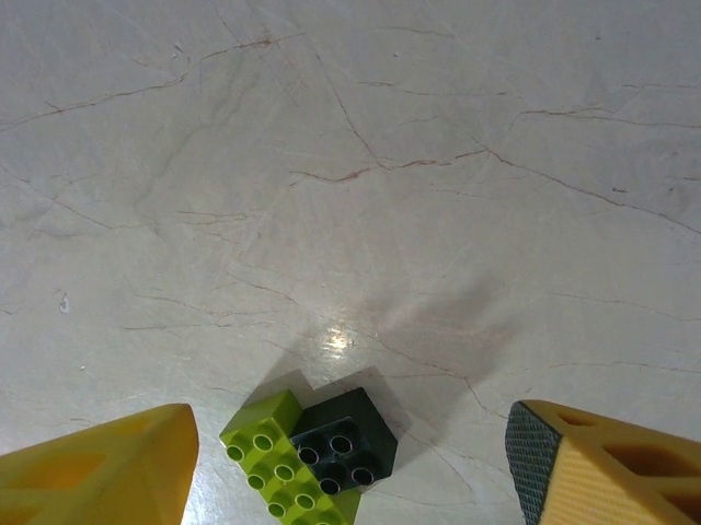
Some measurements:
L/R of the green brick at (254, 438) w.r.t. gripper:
Left
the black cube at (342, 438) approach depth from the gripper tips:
5.3 cm
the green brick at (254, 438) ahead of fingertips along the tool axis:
5.7 cm
